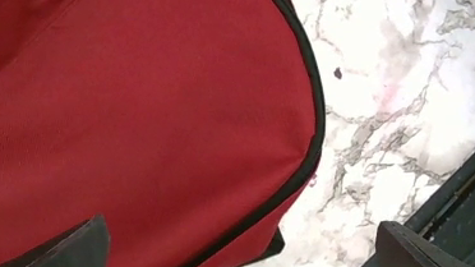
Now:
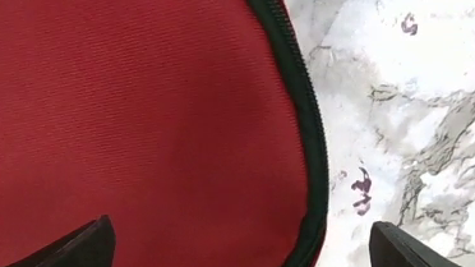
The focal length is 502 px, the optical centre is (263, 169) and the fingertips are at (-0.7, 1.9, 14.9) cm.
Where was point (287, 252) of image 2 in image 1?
[299, 159]
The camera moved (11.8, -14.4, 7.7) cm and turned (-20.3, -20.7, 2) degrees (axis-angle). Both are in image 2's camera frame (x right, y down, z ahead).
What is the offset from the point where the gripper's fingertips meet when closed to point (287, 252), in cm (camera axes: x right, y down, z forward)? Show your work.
Same point in image 1: (299, 159)
Lens distortion: small
Corrected for the turn = (299, 159) rotated by (20.3, 20.7, -2) degrees = (504, -47)
Shift in y = -47 - 252 = -299 px
Pixels from centre = -47 - 169 = -216 px
Depth = (focal length · move down - pixels from centre · move ahead) / shift = (502 · (-14.4) - (-216) · 7.7) / (-299) = (-7228.8 - (-1663.2)) / (-299) = -5565.6 / (-299) = 18.6 cm
Right of the camera = (x - centre x) · depth / focal length = (287 - 263) · 18.6 / 502 = 0.9 cm
Down from the camera = (y - centre y) · depth / focal length = (252 - 169) · 18.6 / 502 = 3.1 cm
Offset = (right, down, depth) - fingertips = (0.9, 3.1, 18.6) - (-0.7, 1.9, 14.9) = (1.6, 1.2, 3.7) cm
Between the fingers? no
